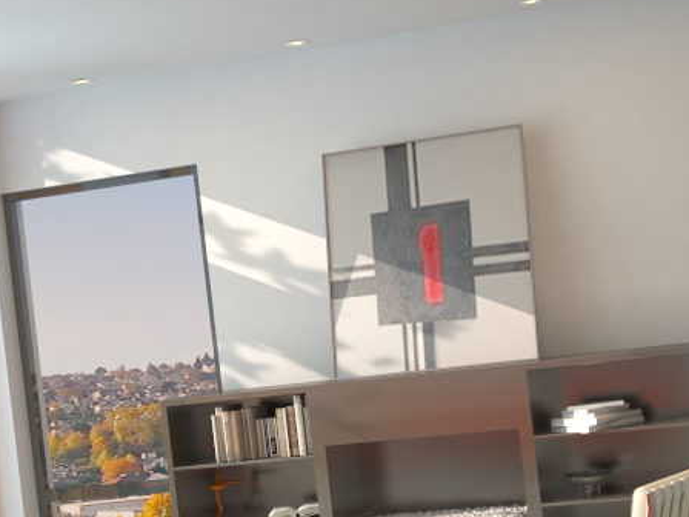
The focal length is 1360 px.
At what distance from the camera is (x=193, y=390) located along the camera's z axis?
8611mm

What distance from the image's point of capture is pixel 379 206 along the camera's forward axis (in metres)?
7.95

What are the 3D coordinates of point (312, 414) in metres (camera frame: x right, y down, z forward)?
(-0.17, 0.87, 7.55)

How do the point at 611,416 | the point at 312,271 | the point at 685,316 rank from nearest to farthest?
the point at 611,416
the point at 685,316
the point at 312,271

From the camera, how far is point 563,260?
307 inches

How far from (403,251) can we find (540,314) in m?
0.87

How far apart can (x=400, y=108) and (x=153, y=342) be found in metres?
2.18

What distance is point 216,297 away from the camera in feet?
27.9

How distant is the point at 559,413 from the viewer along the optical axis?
7.63m

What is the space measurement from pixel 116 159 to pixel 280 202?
3.75 ft

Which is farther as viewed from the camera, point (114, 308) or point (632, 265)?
point (114, 308)

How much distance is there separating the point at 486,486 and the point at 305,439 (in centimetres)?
108

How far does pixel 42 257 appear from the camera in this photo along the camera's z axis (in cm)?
897

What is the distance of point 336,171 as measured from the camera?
8.09 metres

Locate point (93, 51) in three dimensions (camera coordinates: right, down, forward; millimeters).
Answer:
(-1398, -1147, 7781)

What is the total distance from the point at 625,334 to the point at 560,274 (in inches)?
19.9

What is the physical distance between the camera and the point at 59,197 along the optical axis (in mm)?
8939

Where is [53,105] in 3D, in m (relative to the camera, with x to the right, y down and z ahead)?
(-1.85, -0.97, 8.87)

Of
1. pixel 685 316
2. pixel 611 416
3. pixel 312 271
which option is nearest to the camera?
pixel 611 416

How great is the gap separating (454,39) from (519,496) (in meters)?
2.70

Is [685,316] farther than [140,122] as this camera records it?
No

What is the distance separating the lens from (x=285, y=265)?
8344 mm

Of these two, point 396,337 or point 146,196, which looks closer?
point 396,337
